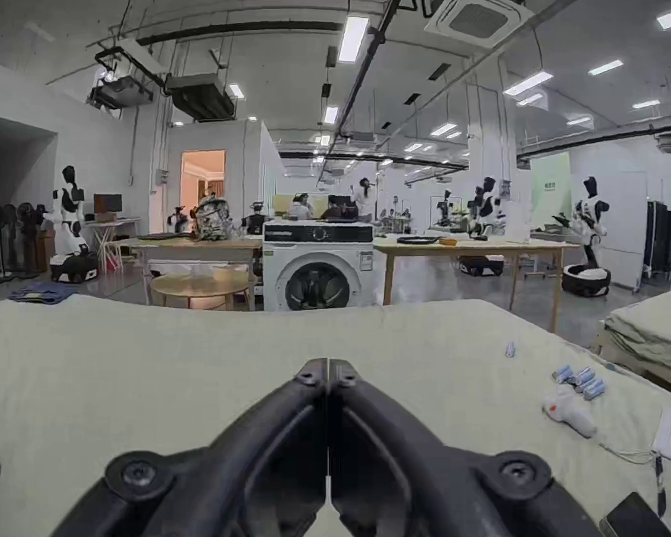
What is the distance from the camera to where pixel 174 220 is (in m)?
3.268

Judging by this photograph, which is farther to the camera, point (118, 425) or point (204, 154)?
point (204, 154)

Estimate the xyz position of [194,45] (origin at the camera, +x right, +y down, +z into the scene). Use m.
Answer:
(-3.463, -5.382, 4.586)

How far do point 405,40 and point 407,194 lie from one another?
418.8cm

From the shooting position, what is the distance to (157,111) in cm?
464.4

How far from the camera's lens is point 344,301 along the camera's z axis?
1558 mm

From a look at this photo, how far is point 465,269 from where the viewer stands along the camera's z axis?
414.1 centimetres

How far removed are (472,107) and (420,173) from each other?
263.4 centimetres

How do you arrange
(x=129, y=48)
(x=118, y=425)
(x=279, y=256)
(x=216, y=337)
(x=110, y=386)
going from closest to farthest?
(x=118, y=425)
(x=110, y=386)
(x=216, y=337)
(x=279, y=256)
(x=129, y=48)

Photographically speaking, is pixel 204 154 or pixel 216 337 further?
pixel 204 154

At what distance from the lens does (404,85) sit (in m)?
7.358

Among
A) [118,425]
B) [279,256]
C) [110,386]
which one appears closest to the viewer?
[118,425]

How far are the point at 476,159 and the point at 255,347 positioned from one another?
7094 millimetres

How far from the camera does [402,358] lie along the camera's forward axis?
0.643 metres

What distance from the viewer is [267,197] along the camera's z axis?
7.007 meters

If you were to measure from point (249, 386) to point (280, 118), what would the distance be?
8.916m

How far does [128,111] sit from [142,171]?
63.16 inches

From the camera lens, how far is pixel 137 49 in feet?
7.908

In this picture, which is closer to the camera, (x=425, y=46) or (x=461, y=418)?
(x=461, y=418)

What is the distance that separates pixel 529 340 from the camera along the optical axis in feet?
2.187

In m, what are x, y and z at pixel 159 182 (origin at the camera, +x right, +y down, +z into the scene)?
(-4.083, -1.913, 5.290)

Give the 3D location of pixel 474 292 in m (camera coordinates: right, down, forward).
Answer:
(1.836, 0.348, 3.332)

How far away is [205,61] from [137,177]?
378.9 centimetres
